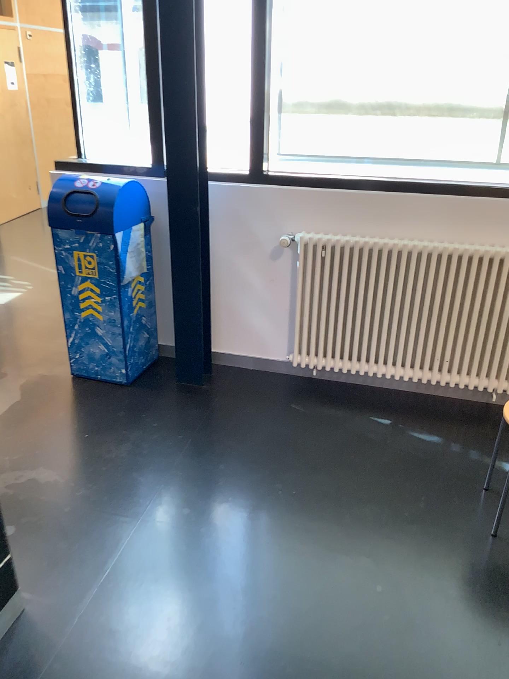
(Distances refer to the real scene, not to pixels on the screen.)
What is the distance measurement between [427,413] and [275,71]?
6.18 feet

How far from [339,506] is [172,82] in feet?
6.39

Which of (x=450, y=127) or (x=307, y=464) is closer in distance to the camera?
(x=307, y=464)

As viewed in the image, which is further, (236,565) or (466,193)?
(466,193)

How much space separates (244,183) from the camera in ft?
9.53

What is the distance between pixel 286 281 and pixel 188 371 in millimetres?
721

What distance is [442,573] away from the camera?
1960mm

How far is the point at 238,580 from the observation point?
1.90 m

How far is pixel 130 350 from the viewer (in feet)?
10.3

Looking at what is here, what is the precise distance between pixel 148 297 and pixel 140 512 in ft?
4.39

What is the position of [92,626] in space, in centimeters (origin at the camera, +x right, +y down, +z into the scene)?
(-50, 91, 174)

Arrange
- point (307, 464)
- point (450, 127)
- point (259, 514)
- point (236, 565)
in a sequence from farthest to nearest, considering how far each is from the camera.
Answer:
point (450, 127) → point (307, 464) → point (259, 514) → point (236, 565)

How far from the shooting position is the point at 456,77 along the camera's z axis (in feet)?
8.55

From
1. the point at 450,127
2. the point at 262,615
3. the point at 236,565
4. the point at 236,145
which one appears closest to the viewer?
the point at 262,615

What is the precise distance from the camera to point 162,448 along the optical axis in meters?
2.58

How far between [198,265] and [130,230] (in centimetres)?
42

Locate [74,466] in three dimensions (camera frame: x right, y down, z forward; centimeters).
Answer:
(-78, 58, 244)

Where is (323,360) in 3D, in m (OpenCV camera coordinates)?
(0.39, 0.16, 3.11)

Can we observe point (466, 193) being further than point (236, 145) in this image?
No

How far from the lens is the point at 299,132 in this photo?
292cm

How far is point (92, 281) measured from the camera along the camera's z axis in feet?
9.43

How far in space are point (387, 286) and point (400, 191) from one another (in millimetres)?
468

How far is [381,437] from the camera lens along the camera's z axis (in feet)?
8.84
